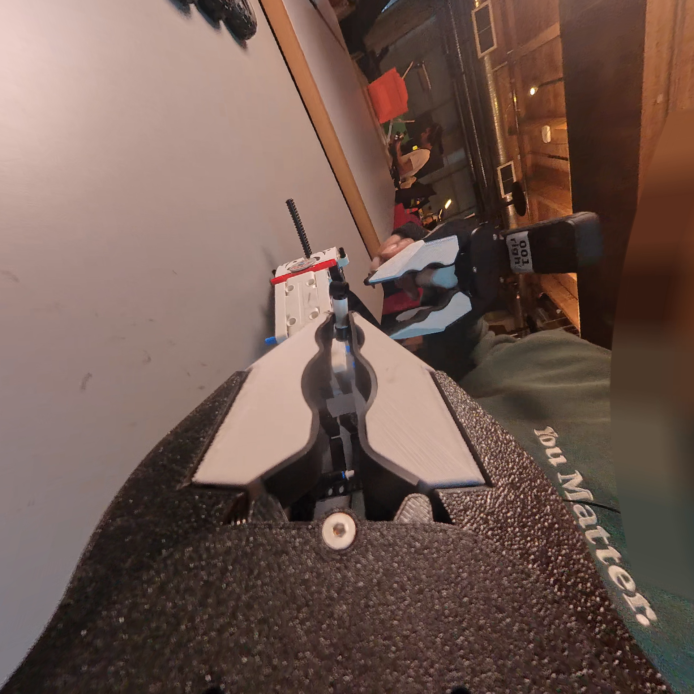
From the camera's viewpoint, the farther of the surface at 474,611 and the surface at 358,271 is the surface at 358,271.
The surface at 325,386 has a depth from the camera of 160 mm.
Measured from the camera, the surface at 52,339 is 116 mm away.
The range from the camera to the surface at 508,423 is 299 mm.
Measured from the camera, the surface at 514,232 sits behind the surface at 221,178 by 37 mm.
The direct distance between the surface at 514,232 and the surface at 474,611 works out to 317 mm.
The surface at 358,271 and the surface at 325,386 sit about 419 mm from each other.
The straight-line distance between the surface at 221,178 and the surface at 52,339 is 191 mm.
